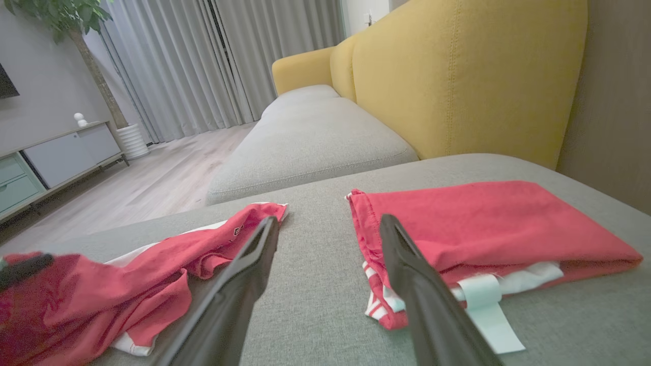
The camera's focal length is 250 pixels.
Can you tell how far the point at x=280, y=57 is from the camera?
3.21 meters
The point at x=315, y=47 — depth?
3.20 meters
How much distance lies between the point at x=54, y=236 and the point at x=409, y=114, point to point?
2.02 meters
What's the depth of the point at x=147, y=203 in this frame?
1.55 meters
